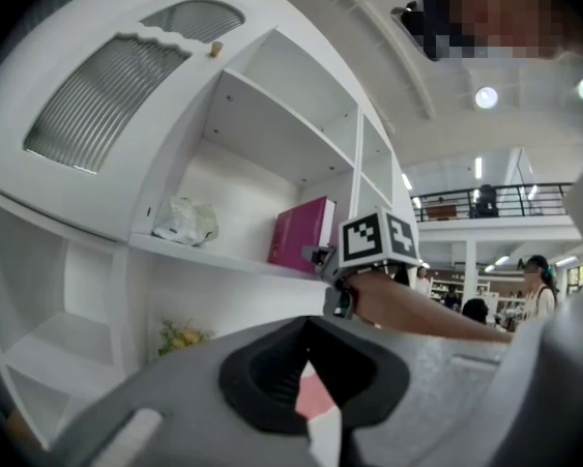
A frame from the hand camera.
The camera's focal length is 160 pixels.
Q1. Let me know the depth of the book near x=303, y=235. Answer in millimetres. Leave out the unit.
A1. 354

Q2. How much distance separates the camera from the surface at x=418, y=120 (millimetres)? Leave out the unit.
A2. 2779

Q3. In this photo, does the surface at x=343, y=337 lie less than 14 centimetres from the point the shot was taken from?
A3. yes

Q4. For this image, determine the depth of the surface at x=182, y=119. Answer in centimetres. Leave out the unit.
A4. 17.6

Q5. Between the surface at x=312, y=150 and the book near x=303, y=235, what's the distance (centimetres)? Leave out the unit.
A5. 22.8

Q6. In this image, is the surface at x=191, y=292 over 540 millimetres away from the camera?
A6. no

